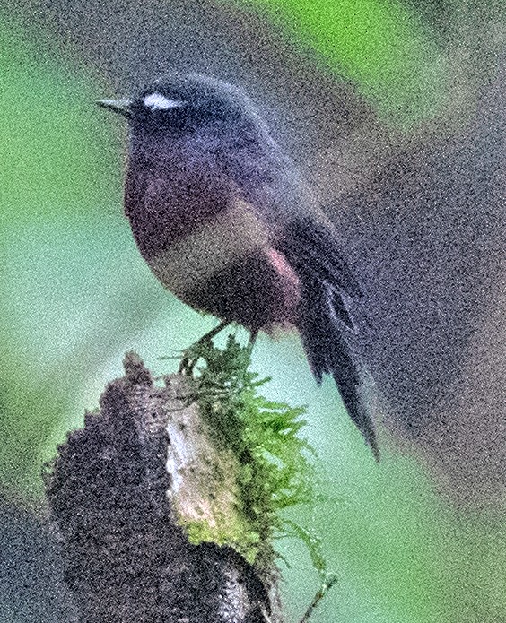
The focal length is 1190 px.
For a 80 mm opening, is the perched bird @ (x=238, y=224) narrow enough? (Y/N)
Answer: Y.
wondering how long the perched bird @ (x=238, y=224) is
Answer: About 12.0 cm.
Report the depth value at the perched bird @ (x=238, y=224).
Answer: About 32.9 cm.
